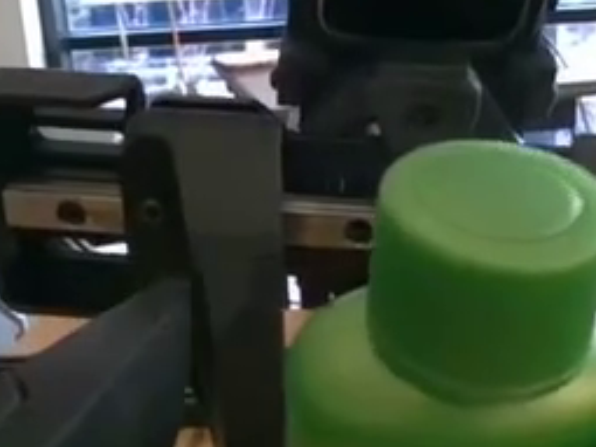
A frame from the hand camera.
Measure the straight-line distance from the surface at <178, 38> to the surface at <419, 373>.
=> approx 337 cm
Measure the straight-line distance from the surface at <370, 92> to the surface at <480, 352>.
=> approx 10 cm
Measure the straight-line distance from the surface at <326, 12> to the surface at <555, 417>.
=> approx 11 cm
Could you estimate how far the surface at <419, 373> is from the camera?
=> The surface at <419, 373> sits about 7 cm away.
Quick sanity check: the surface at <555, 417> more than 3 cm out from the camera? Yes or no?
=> yes
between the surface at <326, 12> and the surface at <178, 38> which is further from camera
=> The surface at <178, 38>.
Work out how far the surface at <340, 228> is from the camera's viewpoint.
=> Close to 16 cm.
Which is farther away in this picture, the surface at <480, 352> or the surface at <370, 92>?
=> I think the surface at <370, 92>.
